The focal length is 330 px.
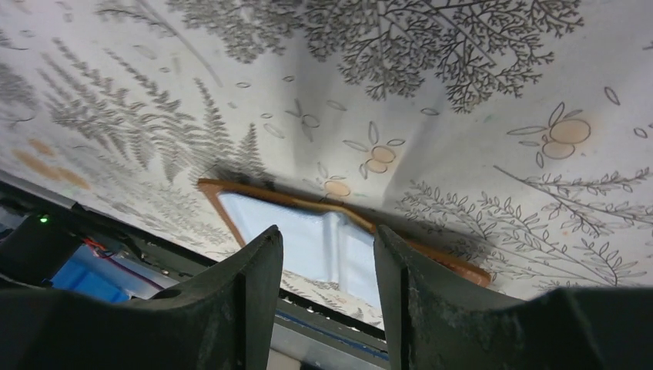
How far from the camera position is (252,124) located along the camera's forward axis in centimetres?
14.5

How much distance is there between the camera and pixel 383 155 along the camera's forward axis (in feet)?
0.43

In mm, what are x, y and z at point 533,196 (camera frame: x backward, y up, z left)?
(-123, -3, -75)

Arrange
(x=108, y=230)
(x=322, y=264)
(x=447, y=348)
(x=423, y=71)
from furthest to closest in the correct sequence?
(x=108, y=230) > (x=322, y=264) > (x=423, y=71) > (x=447, y=348)

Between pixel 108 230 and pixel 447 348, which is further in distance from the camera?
pixel 108 230

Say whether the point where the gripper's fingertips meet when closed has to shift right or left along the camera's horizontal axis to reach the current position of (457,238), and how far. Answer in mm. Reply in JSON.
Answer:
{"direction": "right", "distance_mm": 62}

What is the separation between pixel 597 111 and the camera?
90 mm

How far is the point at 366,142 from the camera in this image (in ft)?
0.43

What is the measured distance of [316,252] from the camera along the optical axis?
8.32 inches

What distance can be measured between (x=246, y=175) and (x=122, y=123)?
0.08m

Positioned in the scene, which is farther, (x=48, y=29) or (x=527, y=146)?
(x=48, y=29)

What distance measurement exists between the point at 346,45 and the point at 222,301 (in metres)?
0.08

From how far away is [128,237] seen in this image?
14.68 inches

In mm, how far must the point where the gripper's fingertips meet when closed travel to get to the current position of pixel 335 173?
26

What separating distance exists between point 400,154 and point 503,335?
0.09m

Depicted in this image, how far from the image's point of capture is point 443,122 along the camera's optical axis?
0.11 meters

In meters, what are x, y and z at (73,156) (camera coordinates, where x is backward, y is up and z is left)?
(-0.247, 0.024, 0.192)

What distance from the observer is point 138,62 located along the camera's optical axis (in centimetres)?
13.9

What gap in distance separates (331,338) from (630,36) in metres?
0.40

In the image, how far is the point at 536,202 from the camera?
124 mm

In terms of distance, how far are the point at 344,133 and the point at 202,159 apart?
92 millimetres

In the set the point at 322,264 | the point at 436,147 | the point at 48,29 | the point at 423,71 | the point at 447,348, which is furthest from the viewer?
the point at 322,264

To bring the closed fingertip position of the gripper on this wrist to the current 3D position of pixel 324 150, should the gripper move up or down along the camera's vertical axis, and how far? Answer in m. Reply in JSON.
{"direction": "up", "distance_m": 0.035}

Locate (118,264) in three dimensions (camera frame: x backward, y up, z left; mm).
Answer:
(-486, -112, 311)

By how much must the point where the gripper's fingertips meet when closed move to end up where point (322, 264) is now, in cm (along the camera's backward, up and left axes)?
(-7.3, -3.2, 0.4)

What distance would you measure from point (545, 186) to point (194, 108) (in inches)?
5.75

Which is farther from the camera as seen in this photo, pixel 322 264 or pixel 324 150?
pixel 322 264
